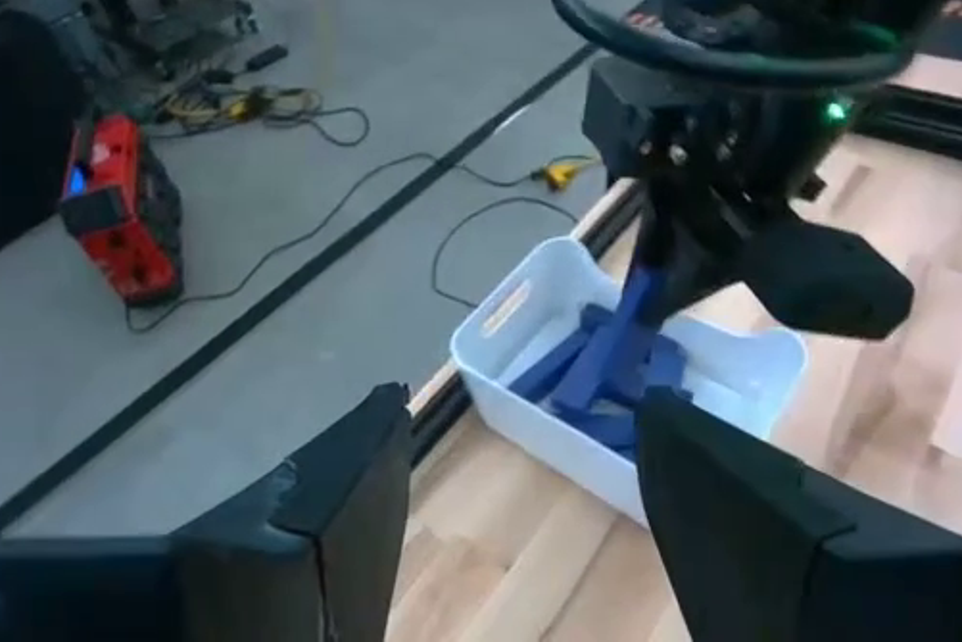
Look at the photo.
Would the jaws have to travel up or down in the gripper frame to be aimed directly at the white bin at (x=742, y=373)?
down
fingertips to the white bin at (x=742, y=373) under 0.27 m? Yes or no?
no
